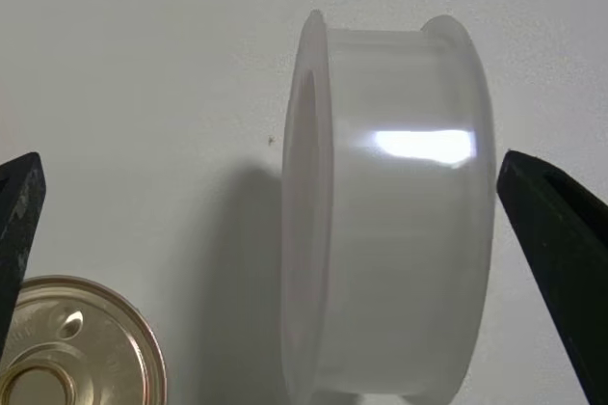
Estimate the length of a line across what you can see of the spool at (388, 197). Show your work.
Actual size ≈ 8.6 cm
Edges: (380, 393), (396, 31)
Size in the image = √((396 - 380)² + (393 - 31)²) = 362 px
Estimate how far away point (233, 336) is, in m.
0.212
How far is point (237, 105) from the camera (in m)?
0.247
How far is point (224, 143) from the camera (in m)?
0.241
